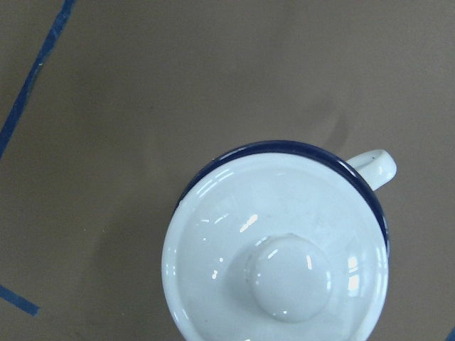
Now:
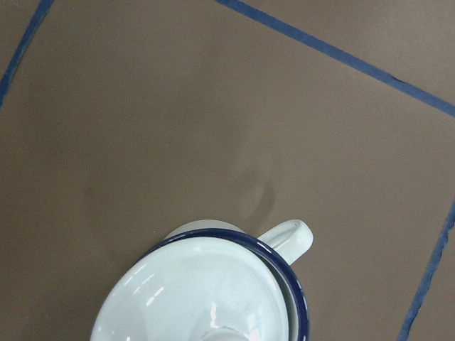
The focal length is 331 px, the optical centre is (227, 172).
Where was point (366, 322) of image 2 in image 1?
[437, 280]
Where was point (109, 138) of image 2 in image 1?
[175, 53]
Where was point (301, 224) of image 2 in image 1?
[384, 155]
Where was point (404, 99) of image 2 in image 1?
out of view
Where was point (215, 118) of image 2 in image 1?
[291, 37]
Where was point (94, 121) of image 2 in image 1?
[161, 34]
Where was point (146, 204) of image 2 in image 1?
[209, 127]
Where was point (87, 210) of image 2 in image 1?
[148, 128]
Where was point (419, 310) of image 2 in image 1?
out of view
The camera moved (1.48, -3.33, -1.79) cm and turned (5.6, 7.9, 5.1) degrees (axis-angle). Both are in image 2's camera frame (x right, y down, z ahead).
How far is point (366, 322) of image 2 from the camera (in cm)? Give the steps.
In image 1: (437, 280)
Lens distortion: small
With the camera's turn undone = (437, 280) rotated by (-5.6, -7.9, -5.1) degrees = (393, 291)
Disparity in y = 291 - 322 = -31 px
Pixels from centre = 291 - 172 = 119 px
Depth = (focal length × move down - pixels from centre × move ahead) / disparity = (331 × (-3.33) - 119 × (-1.79)) / (-31) = (-1102.23 - (-213.01)) / (-31) = -889.22 / (-31) = 28.7 cm
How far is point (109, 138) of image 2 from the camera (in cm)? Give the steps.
In image 1: (175, 53)
Lens distortion: small
With the camera's turn undone = (175, 53) rotated by (-5.6, -7.9, -5.1) degrees = (120, 92)
Disparity in y = 92 - 138 = -46 px
Pixels from centre = 92 - 172 = -80 px
Depth = (focal length × move down - pixels from centre × move ahead) / disparity = (331 × (-3.33) - (-80) × (-1.79)) / (-46) = (-1102.23 - 143.2) / (-46) = -1245.43 / (-46) = 27.1 cm
